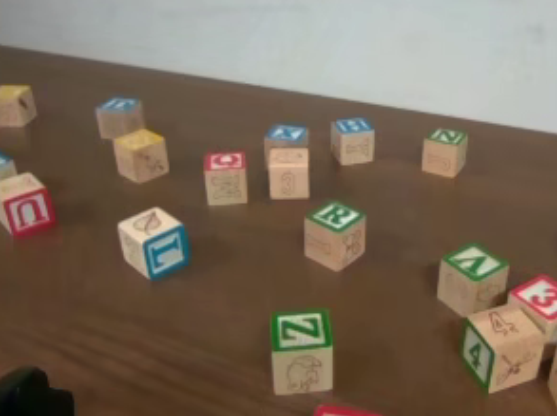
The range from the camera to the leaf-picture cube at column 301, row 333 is 31.3 cm.
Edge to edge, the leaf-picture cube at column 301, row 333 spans 2.9 cm.
